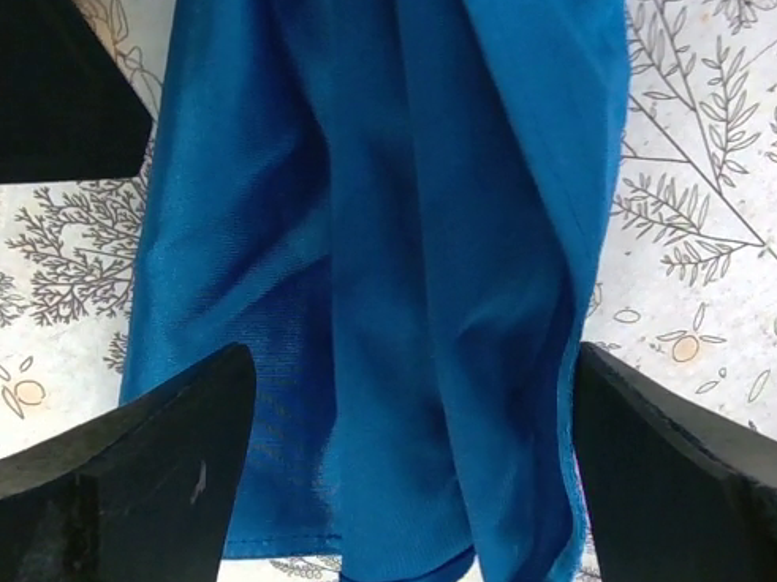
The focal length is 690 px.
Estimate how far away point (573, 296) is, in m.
0.142
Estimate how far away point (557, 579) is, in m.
0.160
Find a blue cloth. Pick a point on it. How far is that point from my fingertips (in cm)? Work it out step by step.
Where the fingertips would meet: at (407, 359), depth ≈ 14.9 cm
Blue cloth: at (393, 117), depth ≈ 14.3 cm
Forward = object depth - fingertip depth = 14.3 - 14.9 = -0.6 cm
Right of the fingertips ≈ -0.3 cm
Down from the fingertips ≈ -5.1 cm
Straight-line distance = √(forward² + right² + down²) = √((-0.6)² + (-0.3)² + (-5.1)²) = 5.1 cm
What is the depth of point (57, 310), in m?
0.169
